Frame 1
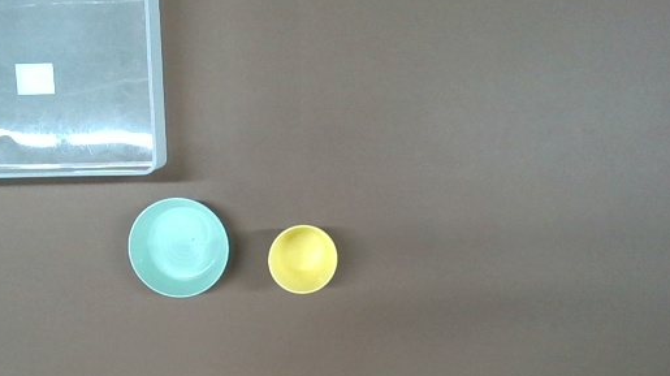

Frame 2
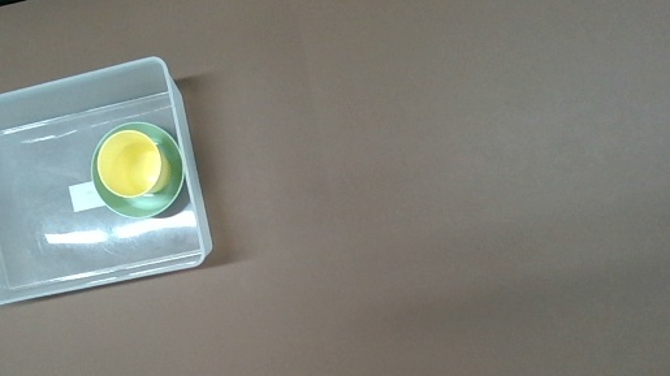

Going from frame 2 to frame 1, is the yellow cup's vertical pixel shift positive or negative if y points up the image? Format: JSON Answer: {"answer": "negative"}
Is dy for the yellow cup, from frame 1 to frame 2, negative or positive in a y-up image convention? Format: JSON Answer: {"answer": "positive"}
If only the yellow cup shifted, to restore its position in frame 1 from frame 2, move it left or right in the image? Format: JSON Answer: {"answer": "right"}
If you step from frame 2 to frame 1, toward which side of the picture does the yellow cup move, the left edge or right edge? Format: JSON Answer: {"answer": "right edge"}
